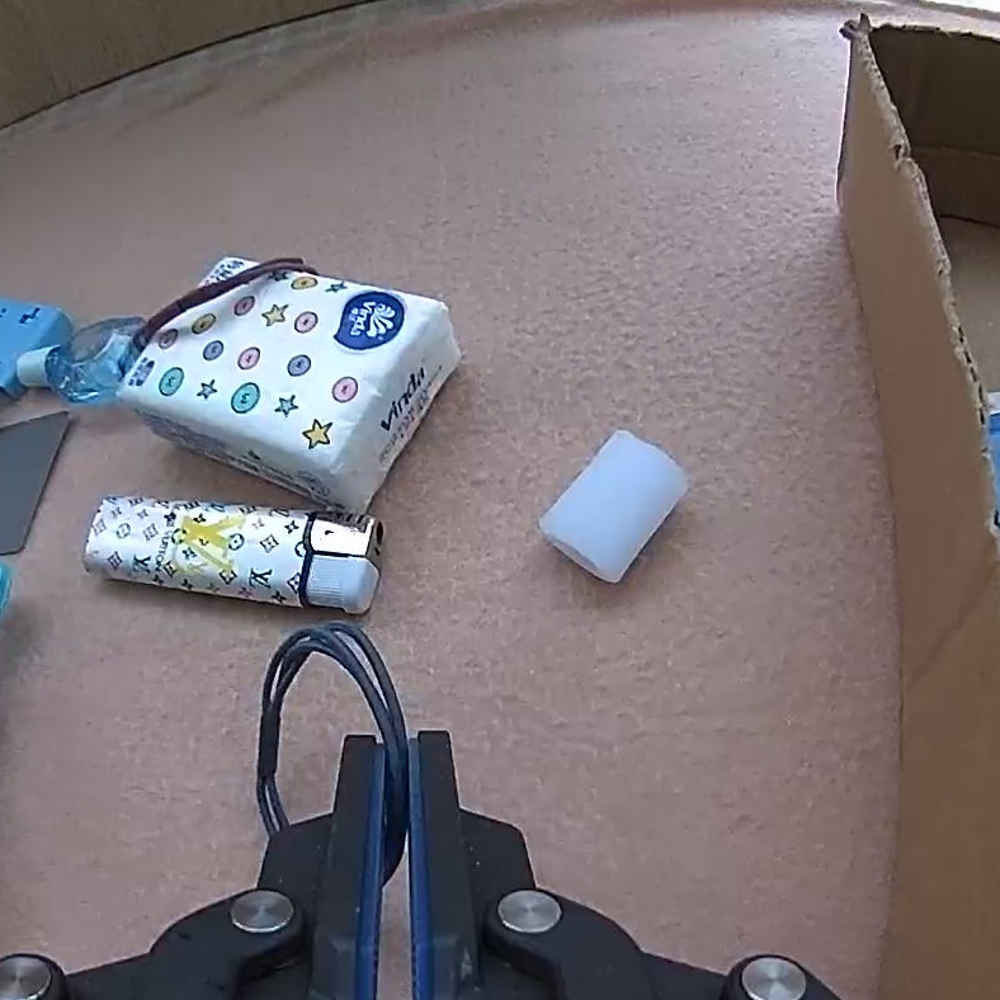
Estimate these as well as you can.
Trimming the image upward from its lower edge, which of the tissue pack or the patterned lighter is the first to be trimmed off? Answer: the patterned lighter
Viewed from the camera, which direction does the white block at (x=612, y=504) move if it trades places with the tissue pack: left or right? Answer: left
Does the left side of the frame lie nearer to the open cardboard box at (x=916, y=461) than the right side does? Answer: no
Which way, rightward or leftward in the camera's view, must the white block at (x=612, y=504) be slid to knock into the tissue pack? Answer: leftward
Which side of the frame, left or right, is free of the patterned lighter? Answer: right
